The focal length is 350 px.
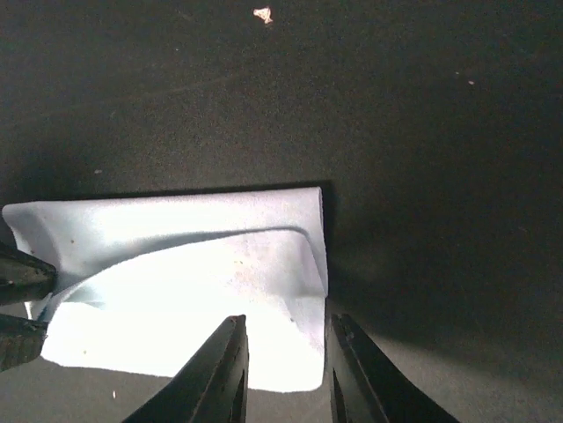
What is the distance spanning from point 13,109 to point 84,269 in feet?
0.241

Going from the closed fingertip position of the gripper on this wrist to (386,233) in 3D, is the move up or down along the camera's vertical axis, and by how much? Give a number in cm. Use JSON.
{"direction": "up", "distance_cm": 2.7}

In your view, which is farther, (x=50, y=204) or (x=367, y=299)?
(x=50, y=204)

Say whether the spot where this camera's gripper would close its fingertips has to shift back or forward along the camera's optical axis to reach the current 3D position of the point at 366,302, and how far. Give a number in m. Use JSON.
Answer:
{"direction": "forward", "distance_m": 0.019}

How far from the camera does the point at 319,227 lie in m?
0.114

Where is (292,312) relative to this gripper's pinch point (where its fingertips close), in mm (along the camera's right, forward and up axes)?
(2, 27, -2)

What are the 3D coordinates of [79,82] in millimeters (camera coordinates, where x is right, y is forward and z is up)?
(-77, 133, 51)

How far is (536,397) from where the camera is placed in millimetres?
105

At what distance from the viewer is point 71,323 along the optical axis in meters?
0.150

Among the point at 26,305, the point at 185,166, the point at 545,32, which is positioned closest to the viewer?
the point at 545,32

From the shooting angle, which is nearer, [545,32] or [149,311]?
[545,32]

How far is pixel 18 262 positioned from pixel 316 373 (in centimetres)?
12.0

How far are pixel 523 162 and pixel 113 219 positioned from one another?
0.143 meters

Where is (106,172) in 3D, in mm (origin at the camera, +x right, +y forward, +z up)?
(-68, 135, 16)

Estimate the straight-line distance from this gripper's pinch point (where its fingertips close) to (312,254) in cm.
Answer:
2.9

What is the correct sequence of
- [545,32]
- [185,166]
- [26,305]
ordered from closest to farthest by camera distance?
[545,32]
[185,166]
[26,305]

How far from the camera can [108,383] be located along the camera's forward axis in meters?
0.150

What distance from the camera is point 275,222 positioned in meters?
0.117

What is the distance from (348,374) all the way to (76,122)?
0.135m

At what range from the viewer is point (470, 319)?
107mm

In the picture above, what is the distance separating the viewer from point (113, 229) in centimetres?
13.7

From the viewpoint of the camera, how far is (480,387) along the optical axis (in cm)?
10.9

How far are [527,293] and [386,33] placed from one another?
0.089 metres

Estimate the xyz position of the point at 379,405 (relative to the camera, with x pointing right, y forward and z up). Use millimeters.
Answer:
(16, 53, -30)

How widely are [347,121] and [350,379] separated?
7.4cm

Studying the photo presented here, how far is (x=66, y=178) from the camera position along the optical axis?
0.462 feet
